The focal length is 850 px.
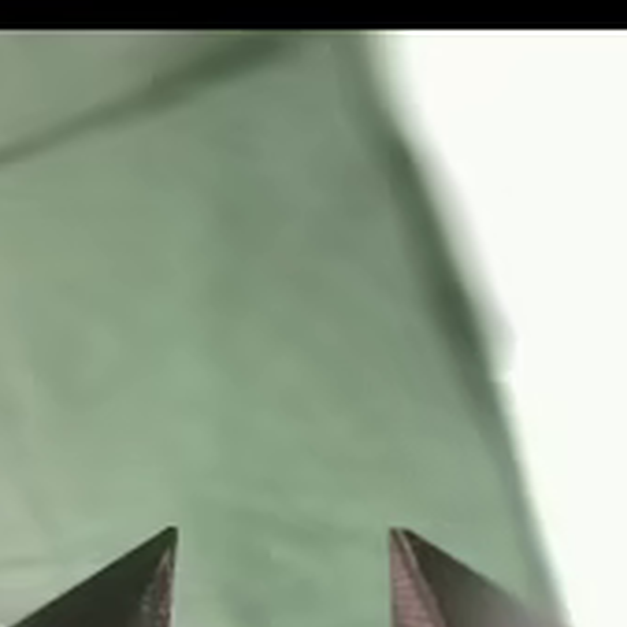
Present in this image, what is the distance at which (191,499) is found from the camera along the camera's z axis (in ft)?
0.947

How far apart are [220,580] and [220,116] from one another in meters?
0.163

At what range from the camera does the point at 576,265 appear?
187mm

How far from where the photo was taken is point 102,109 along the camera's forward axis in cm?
24.6

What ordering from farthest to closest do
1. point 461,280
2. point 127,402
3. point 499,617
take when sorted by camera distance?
point 127,402
point 461,280
point 499,617

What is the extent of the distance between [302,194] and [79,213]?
85 millimetres

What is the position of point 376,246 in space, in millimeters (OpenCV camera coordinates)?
(16, -16, 214)

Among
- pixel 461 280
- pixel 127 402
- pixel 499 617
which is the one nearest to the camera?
pixel 499 617

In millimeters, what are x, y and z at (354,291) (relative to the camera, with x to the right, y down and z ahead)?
(10, -6, 222)

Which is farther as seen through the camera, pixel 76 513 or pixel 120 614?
pixel 76 513

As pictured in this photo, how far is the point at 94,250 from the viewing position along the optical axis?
26.9 cm

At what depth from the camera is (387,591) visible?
0.831ft

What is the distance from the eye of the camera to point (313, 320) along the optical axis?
232 millimetres

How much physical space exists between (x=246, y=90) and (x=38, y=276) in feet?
0.370

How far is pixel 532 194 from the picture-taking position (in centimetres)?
18.7

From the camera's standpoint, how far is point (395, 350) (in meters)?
0.222

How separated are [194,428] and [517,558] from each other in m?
0.109

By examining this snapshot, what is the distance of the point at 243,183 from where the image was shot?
0.229 metres

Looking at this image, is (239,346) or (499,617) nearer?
(499,617)

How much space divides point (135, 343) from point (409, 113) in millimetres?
124

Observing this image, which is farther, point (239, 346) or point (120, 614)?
point (239, 346)

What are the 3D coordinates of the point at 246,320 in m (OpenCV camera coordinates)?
(-0.019, 0.002, 0.245)

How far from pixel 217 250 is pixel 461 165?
0.078 m
